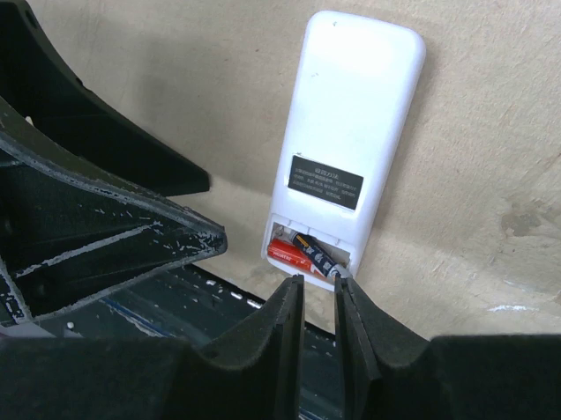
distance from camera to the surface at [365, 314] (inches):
3.8
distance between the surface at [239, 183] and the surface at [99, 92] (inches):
4.6
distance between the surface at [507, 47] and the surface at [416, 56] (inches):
1.5
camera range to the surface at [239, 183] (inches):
9.0
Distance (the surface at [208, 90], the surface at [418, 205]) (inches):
5.2
